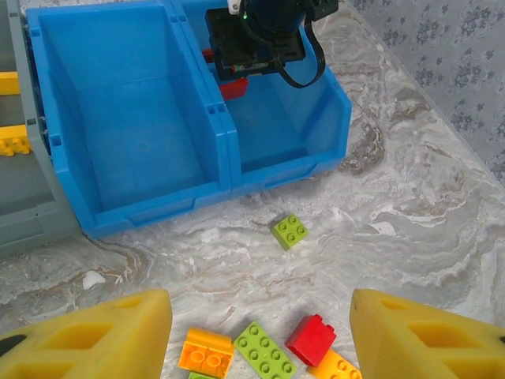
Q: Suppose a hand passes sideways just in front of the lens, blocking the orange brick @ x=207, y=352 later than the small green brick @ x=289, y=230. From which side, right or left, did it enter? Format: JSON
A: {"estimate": "right"}
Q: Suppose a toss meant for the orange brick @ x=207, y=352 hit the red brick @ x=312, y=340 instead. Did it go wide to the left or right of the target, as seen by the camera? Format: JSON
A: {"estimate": "right"}
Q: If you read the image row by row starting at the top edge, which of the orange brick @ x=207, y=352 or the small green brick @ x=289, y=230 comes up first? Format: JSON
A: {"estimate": "the small green brick"}
